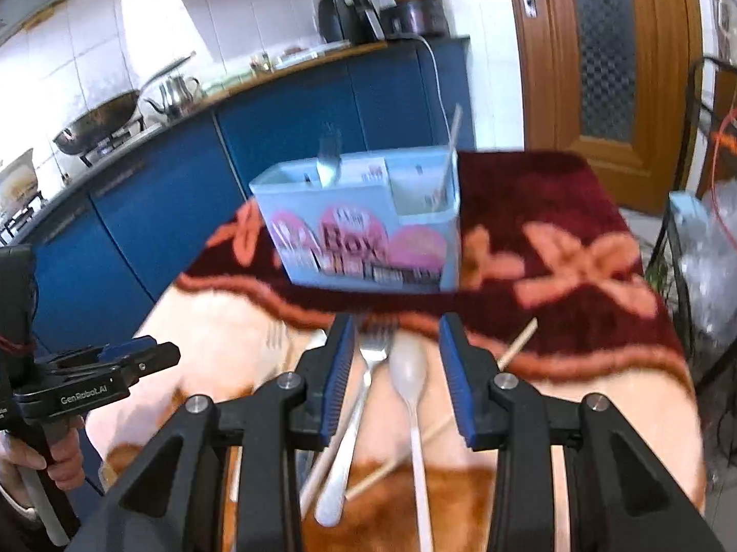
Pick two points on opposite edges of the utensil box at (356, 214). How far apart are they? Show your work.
True size ~ 13.4 cm
Opposite edges: (352, 153), (361, 290)
Size in pixels = sqrt((361 - 352)**2 + (290 - 153)**2) = 137 px
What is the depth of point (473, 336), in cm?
23.4
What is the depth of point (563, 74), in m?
1.052
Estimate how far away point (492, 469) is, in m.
0.150
